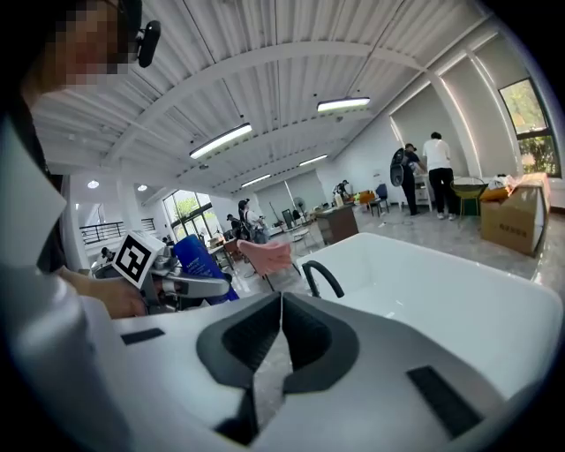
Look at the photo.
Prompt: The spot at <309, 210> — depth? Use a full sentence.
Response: Along the camera's viewing axis, the spot at <309, 210> is 16.2 ft out.

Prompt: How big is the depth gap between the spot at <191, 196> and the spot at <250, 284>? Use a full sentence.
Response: The camera's distance to the spot at <191, 196> is greater than its distance to the spot at <250, 284> by 5.9 ft.

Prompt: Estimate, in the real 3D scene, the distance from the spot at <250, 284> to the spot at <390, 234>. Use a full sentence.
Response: Measured point to point, the spot at <250, 284> and the spot at <390, 234> are 9.1 ft apart.

